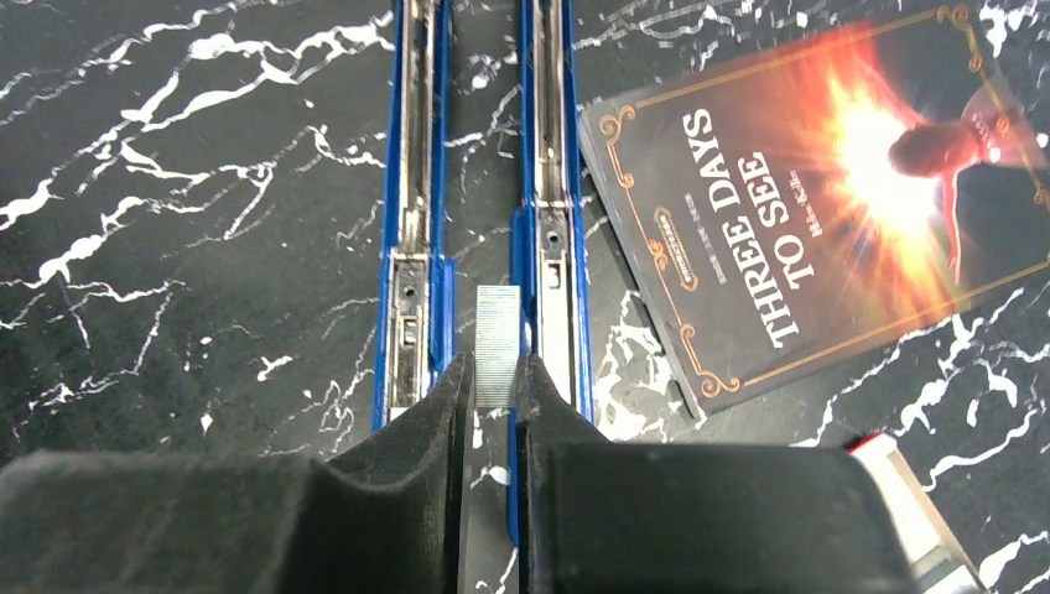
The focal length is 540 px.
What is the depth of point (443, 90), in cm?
23.9
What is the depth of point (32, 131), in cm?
24.5
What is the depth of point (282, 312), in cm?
23.4
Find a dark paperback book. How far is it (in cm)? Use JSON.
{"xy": [821, 182], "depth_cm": 24.7}
